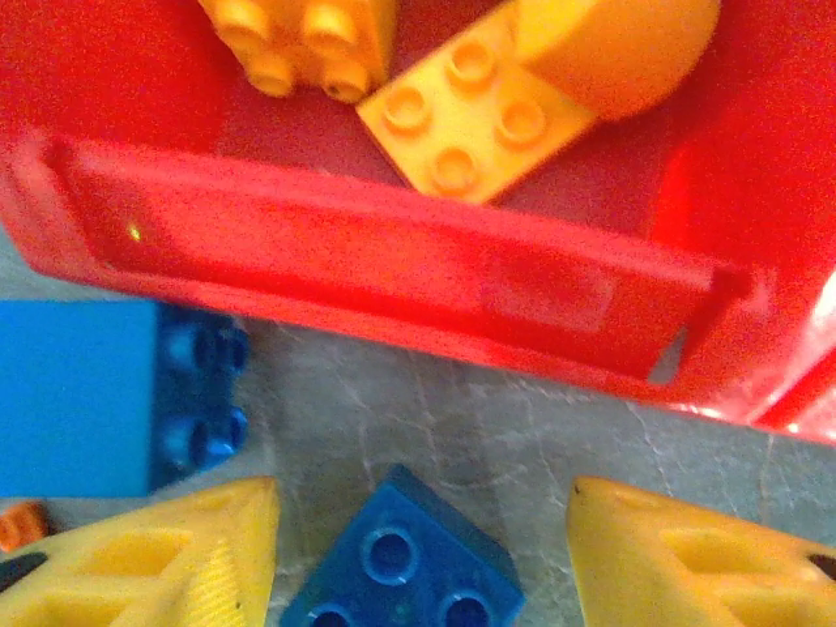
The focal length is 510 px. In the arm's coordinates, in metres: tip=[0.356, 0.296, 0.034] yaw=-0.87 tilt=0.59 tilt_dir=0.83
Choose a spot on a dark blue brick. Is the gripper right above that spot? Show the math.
Dark blue brick: at (399, 575)
Going straight down, the gripper lands at: (425, 501)
Gap right in the image ≈ -0.004 m
Gap up in the image ≈ -0.010 m
Image right, in the arm's axes = (cos(yaw), sin(yaw)) = (cos(-0.87), sin(-0.87)) = (0.645, -0.764)
Image up, in the arm's axes = (-sin(yaw), cos(yaw)) = (0.764, 0.645)
Move = gap right · image right + gap up · image up = -0.004 · (0.645, -0.764) + (-0.010) · (0.764, 0.645) = (-0.010, -0.003) m
Goal = tip + move = (0.356, 0.296) + (-0.010, -0.003) = (0.346, 0.293) m
Length of the move = √((-0.010)² + (-0.003)²) = 0.010 m
Lined up (within 0.02 m)? 0.010 < 0.02, so yes
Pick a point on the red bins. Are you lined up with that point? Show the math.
Red bins: at (393, 274)
Going straight down, the gripper lands at: (425, 501)
Gap right in the image ≈ -0.003 m
Gap up in the image ≈ 0.037 m
Image right, in the arm's axes = (cos(yaw), sin(yaw)) = (cos(-0.87), sin(-0.87)) = (0.645, -0.764)
Image up, in the arm's axes = (-sin(yaw), cos(yaw)) = (0.764, 0.645)
Move = gap right · image right + gap up · image up = -0.003 · (0.645, -0.764) + 0.037 · (0.764, 0.645) = (0.026, 0.026) m
Goal = tip + move = (0.356, 0.296) + (0.026, 0.026) = (0.382, 0.322) m
Length of the move = √(0.026² + 0.026²) = 0.037 m
Lined up (within 0.02 m)? 0.037 ≥ 0.02, so no
